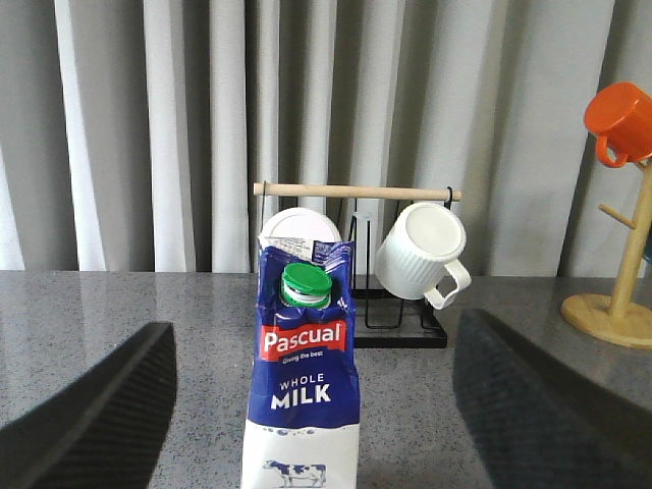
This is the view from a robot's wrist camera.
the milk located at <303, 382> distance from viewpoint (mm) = 294
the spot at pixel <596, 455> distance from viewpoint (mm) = 65
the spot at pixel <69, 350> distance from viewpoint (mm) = 547
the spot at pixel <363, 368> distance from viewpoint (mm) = 548
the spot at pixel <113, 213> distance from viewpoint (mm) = 721
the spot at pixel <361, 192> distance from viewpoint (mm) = 587
